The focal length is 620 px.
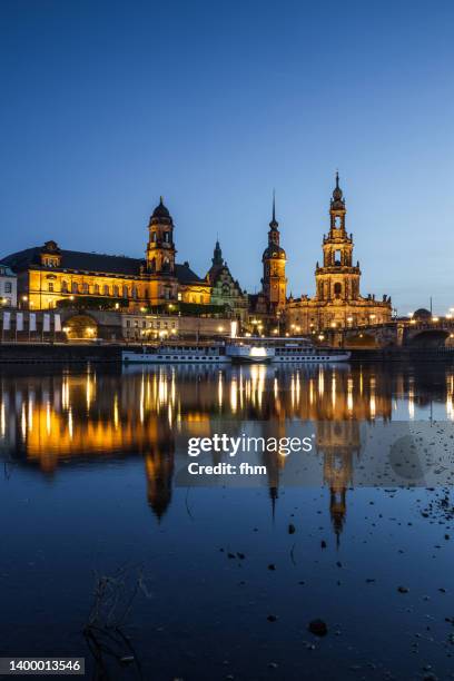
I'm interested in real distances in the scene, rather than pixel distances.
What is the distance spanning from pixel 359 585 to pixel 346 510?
3646 millimetres

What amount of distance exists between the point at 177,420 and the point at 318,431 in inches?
263

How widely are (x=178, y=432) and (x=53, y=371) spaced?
160 feet

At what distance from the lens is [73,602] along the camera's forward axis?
8.50 meters

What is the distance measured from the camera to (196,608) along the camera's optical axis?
331 inches

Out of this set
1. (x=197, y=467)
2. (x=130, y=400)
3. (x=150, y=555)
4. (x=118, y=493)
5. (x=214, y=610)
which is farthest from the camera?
(x=130, y=400)

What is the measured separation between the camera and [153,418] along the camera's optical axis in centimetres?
2723

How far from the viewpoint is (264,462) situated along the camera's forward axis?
1767cm

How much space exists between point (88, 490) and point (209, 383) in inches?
1517

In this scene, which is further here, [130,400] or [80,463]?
[130,400]

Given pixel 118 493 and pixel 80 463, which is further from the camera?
pixel 80 463

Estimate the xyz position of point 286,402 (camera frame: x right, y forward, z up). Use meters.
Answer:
(3.43, 35.88, -3.56)

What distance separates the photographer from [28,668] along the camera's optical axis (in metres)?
7.01

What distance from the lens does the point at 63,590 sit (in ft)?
29.0

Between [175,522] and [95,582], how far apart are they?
3.04 meters

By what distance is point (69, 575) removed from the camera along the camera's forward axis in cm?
931

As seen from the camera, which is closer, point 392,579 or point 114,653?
point 114,653

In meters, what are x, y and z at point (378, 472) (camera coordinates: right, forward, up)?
(3.90, 15.99, -3.39)

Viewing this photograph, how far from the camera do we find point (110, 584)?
8.97 meters

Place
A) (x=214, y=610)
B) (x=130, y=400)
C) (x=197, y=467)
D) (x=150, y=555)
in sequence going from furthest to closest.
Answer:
1. (x=130, y=400)
2. (x=197, y=467)
3. (x=150, y=555)
4. (x=214, y=610)

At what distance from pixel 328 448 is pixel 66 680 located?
1333cm

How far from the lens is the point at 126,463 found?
56.6 feet

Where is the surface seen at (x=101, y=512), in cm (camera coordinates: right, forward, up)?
(-254, 1263, -349)
